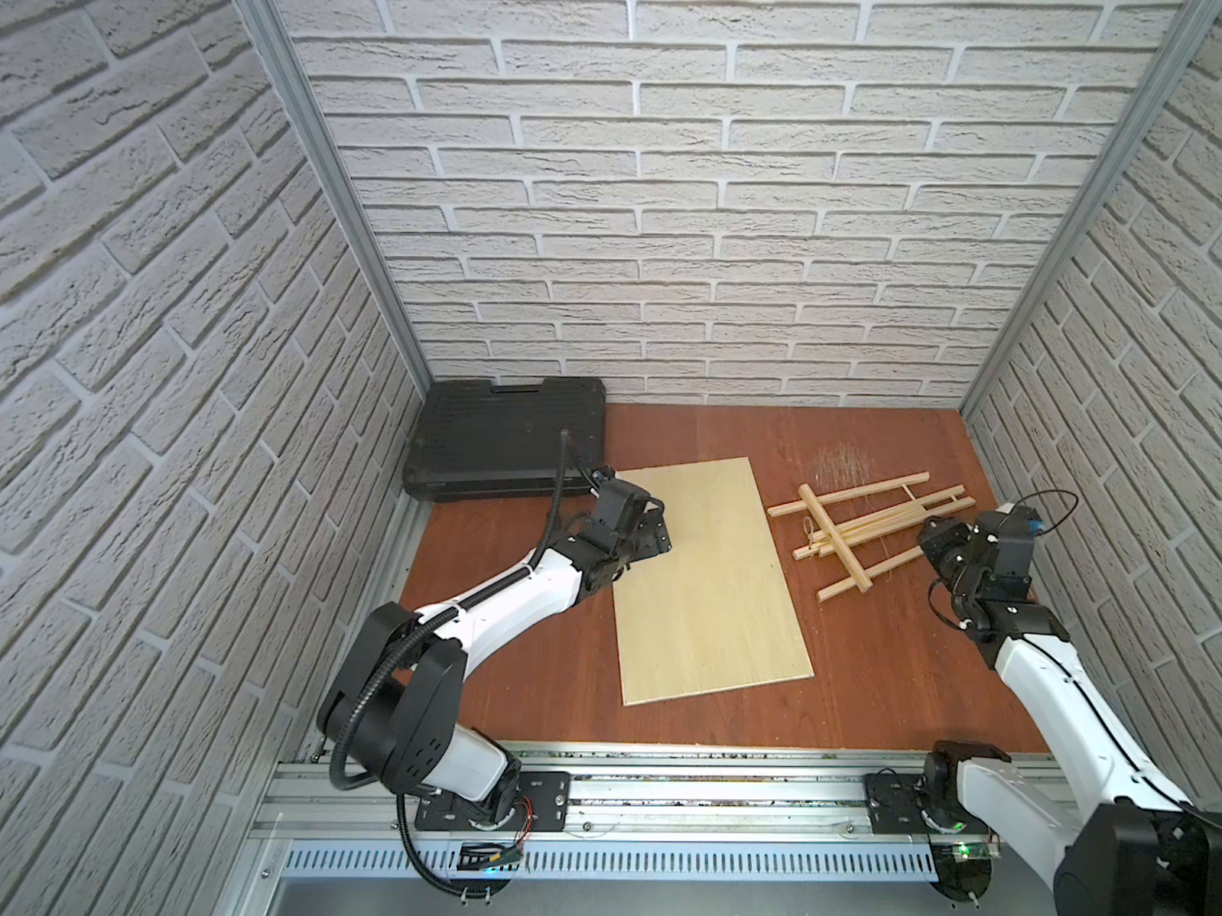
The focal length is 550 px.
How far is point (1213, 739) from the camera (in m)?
0.70
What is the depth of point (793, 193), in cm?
90.2
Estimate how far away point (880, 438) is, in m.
1.19
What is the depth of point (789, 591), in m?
0.95
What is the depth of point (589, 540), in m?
0.69
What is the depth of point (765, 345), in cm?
115.2
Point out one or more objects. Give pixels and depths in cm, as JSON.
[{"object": "black plastic tool case", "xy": [476, 441], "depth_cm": 107.3}]
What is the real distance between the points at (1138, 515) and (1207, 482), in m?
0.12
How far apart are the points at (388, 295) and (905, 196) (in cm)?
91.8
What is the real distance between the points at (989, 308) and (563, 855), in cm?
115.8
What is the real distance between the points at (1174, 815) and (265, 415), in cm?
102.8
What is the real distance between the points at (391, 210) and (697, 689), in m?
0.92
